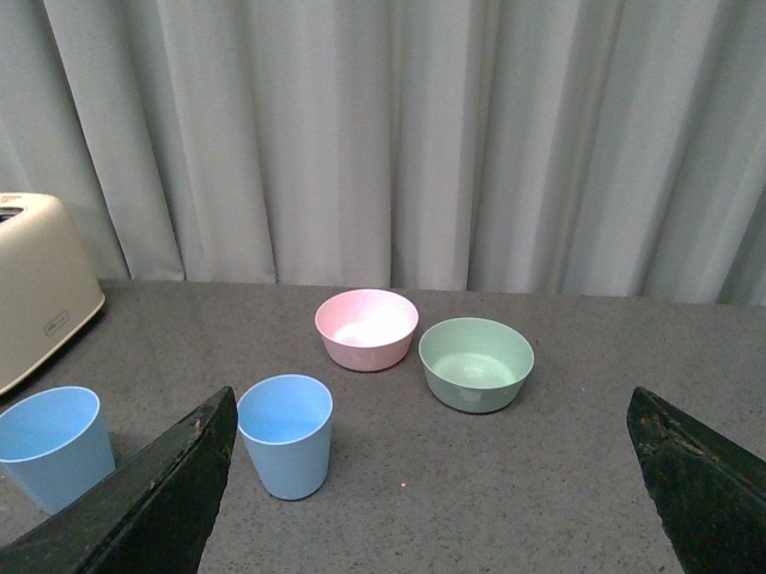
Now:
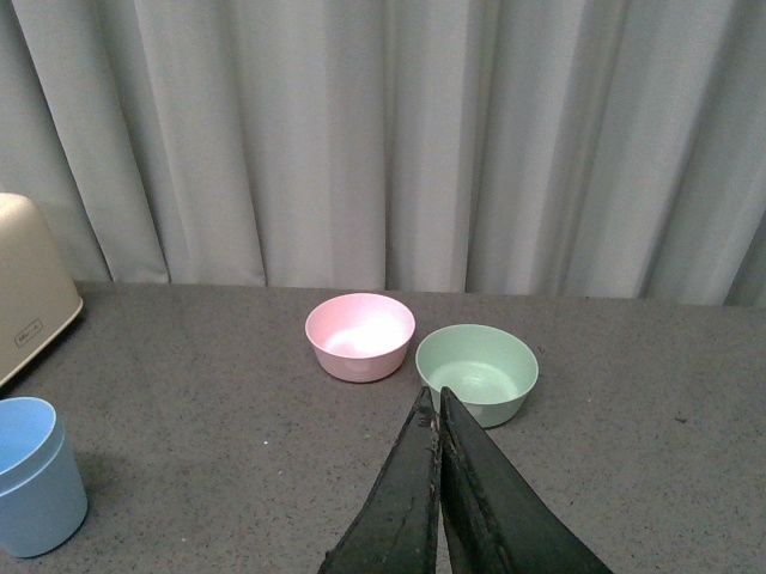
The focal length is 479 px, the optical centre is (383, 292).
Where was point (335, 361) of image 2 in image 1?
[343, 352]
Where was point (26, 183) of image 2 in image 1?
[54, 183]
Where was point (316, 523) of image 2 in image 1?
[325, 495]
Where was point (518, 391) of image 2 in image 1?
[515, 378]
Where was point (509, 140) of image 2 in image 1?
[508, 145]
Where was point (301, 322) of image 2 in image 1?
[310, 316]
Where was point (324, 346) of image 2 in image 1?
[333, 337]
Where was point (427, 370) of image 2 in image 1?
[430, 360]
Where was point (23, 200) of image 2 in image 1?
[52, 200]
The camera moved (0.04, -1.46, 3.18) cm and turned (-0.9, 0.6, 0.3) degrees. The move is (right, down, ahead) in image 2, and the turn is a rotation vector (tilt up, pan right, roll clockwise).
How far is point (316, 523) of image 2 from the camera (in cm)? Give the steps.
Same point in image 1: (325, 495)
Lens distortion: small
Without the rotation = (325, 495) rotated by (0.9, -0.6, -0.3) degrees = (321, 487)
Shift in y = 487 - 523 = -36 px
Pixels from centre = 487 - 292 = 195 px
Depth = (focal length · move down - pixels from centre · move ahead) / shift = (479 · (-1.46) - 195 · 3.18) / (-36) = (-699.34 - 620.1) / (-36) = -1319.44 / (-36) = 36.7 cm
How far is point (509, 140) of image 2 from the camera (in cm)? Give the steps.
Same point in image 1: (508, 145)
Lens distortion: small
Without the rotation = (508, 145) rotated by (0.9, -0.6, -0.3) degrees = (502, 136)
Shift in x = 502 - 509 = -7 px, too small to triangulate
Depth ≈ 58.9 cm
